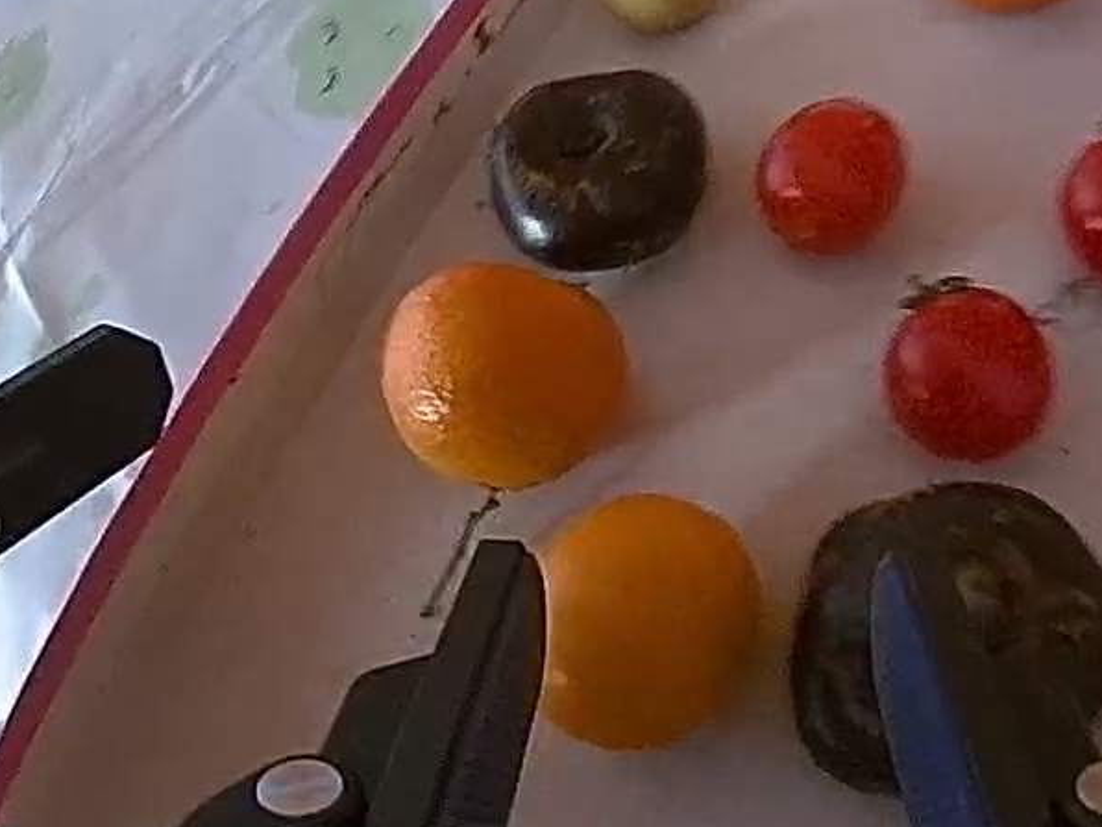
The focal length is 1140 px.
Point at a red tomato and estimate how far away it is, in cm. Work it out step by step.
Location: (971, 376)
Opposite edges: (941, 456), (996, 291)
Size in the image = √((996 - 941)² + (456 - 291)²) = 174 px
Physical size ≈ 2.7 cm
Distance from the camera = focal length · physical size / size in the image = 1140 · 2.7 / 174 = 17.7 cm
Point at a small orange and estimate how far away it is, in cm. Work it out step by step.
Location: (500, 359)
Opposite edges: (383, 349), (621, 404)
Size in the image = √((621 - 383)² + (404 - 349)²) = 244 px
Physical size ≈ 4.0 cm
Distance from the camera = focal length · physical size / size in the image = 1140 · 4.0 / 244 = 18.7 cm
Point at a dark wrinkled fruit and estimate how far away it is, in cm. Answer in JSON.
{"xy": [1032, 583], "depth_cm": 14.6}
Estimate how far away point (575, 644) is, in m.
0.153
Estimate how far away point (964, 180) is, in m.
0.217
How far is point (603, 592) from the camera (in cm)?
15.4
